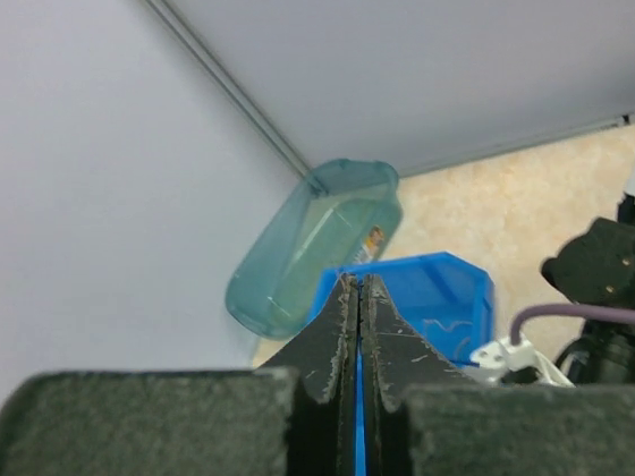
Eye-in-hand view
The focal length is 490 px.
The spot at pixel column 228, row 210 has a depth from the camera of 0.953 m.
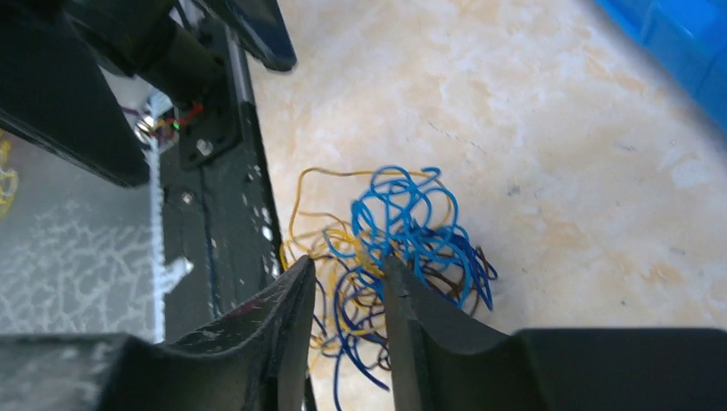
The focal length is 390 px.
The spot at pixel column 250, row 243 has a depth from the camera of 0.310 m.
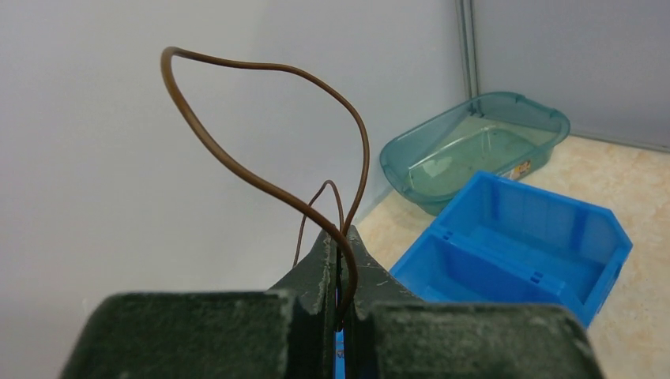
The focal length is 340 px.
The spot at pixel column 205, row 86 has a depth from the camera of 0.502 m.
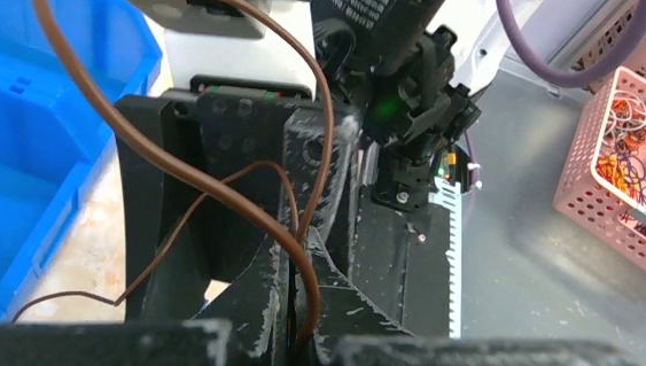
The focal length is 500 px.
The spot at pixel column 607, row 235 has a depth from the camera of 0.662 m.
